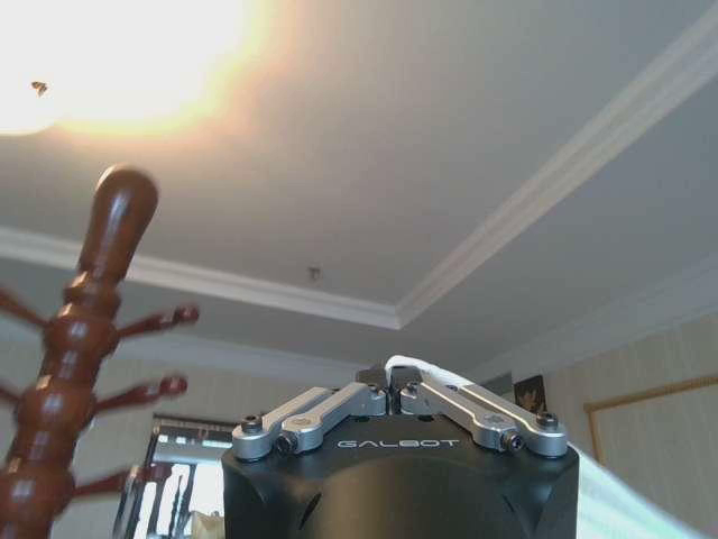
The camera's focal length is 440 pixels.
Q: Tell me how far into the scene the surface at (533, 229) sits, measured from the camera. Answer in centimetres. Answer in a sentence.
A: The surface at (533, 229) appears at a camera distance of 196.2 centimetres.
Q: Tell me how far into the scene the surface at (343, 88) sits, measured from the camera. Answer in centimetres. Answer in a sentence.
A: The surface at (343, 88) appears at a camera distance of 150.7 centimetres.
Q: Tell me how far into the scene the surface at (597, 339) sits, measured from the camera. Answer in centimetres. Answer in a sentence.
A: The surface at (597, 339) appears at a camera distance of 268.4 centimetres.
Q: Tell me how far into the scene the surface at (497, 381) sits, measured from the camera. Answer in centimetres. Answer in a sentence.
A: The surface at (497, 381) appears at a camera distance of 352.6 centimetres.
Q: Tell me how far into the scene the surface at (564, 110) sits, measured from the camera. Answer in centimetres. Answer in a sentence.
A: The surface at (564, 110) appears at a camera distance of 155.4 centimetres.
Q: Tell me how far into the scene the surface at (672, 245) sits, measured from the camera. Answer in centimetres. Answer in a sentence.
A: The surface at (672, 245) appears at a camera distance of 203.5 centimetres.
